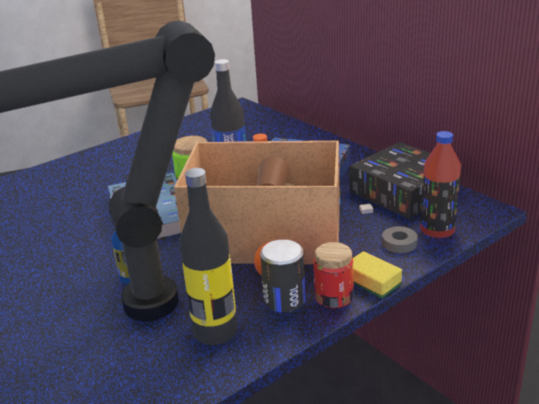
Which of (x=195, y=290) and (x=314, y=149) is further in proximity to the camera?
(x=314, y=149)

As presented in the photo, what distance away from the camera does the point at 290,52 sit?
6.358ft

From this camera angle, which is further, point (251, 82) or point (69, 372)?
point (251, 82)

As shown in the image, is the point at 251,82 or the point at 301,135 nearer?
the point at 301,135

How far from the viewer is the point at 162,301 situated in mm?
1142

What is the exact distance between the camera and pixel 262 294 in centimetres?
119.9

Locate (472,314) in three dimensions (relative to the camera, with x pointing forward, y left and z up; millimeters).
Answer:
(1723, -533, -295)

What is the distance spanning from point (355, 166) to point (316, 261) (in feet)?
1.34

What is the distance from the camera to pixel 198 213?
0.99 meters

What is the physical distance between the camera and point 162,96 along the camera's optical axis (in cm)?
100.0

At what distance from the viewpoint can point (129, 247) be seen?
1098mm

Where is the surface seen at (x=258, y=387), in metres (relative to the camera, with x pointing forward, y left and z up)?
(1.027, 0.016, -0.290)

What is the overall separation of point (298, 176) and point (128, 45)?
537mm

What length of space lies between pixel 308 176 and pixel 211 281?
0.45 meters

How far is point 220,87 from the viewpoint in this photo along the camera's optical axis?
1.46 metres

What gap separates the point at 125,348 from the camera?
1094mm

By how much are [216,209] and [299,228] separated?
15.9 centimetres
